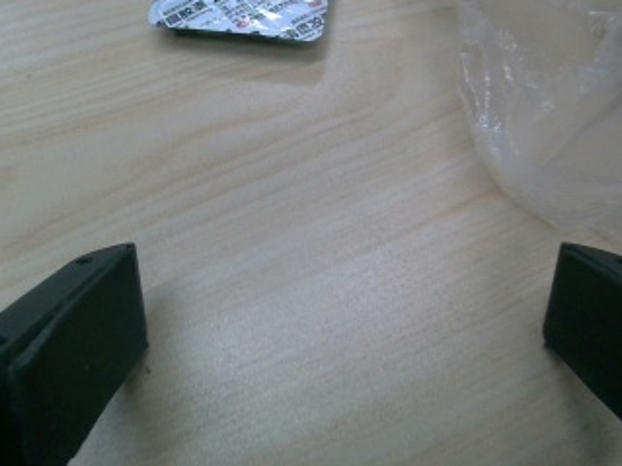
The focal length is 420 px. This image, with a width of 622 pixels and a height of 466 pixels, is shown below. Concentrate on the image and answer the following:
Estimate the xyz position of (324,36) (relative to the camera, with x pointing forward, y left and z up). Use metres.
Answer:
(0.145, -0.005, 0.068)

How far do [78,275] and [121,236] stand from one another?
0.135 ft

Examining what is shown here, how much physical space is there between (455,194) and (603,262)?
4.6 cm

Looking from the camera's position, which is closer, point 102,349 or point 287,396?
point 102,349

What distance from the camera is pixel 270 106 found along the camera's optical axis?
0.129 metres

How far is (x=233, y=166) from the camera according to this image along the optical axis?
119 mm

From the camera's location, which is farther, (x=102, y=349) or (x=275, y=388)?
(x=275, y=388)

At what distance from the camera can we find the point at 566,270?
8.1cm

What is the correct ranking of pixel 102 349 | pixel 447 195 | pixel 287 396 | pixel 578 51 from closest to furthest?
1. pixel 102 349
2. pixel 287 396
3. pixel 447 195
4. pixel 578 51

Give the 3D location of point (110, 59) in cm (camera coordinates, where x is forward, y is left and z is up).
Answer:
(13.7, 6.7, 5.8)

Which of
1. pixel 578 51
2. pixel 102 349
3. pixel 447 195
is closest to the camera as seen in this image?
pixel 102 349

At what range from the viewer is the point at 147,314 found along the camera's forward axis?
0.319 feet

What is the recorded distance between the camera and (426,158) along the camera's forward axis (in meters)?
0.122

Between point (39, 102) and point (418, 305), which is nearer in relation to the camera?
point (418, 305)

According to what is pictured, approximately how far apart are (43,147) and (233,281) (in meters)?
0.071

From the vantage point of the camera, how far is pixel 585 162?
11.9 cm

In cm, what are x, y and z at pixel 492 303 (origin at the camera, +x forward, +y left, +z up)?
(10.2, -4.4, -1.7)

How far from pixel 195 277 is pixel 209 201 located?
0.022 meters

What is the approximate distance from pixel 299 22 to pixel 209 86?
3.7 cm

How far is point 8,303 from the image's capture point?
99 millimetres

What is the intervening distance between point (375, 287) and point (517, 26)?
0.106 m

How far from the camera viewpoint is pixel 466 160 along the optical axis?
12.2cm

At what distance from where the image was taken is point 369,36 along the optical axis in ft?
0.478
